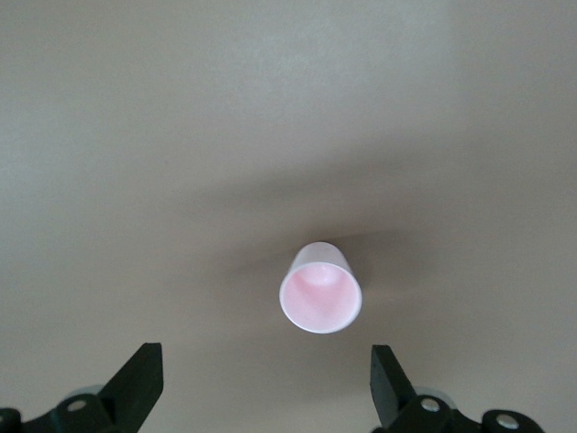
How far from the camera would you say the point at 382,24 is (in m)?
0.338

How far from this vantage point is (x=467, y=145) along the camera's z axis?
0.364m

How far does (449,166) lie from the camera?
372 mm

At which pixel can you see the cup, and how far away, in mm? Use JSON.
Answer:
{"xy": [320, 288], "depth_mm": 413}

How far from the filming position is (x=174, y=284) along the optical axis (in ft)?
1.432

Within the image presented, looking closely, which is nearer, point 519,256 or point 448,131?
point 448,131

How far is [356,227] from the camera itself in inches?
15.69

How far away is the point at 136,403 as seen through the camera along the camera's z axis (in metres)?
0.125

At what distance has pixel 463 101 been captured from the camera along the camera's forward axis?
0.352m

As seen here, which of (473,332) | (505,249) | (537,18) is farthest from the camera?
(473,332)

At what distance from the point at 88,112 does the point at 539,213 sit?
49.9cm

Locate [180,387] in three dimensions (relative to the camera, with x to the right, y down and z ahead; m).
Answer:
(-0.148, 0.234, 0.482)

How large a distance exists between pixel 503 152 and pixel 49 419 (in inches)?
16.17

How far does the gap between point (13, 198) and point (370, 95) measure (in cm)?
42.2

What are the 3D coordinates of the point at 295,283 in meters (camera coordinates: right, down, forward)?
(0.008, 0.072, 0.387)

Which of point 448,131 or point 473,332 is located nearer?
point 448,131

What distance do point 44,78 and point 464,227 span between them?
0.479 metres

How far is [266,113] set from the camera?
36.9cm
